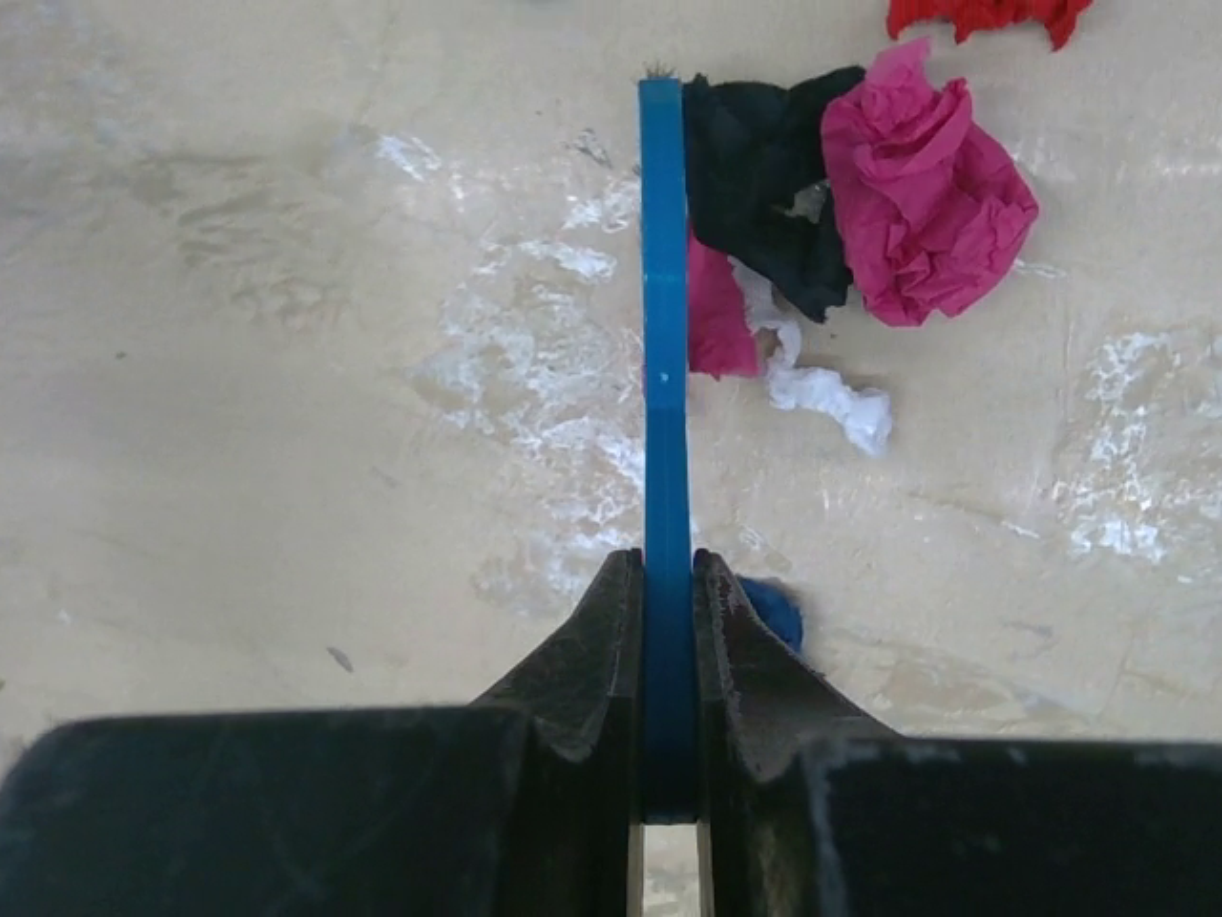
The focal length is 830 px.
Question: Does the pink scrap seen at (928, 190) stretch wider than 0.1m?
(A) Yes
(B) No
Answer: B

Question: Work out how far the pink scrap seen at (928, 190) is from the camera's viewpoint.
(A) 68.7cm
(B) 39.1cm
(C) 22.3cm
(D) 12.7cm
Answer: C

